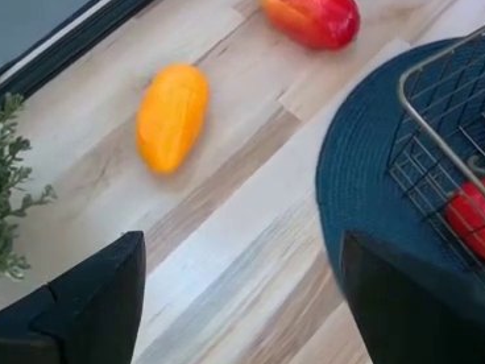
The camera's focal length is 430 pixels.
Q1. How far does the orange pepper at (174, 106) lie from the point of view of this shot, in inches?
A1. 15.0 inches

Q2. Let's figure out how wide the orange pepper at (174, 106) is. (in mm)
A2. 58 millimeters

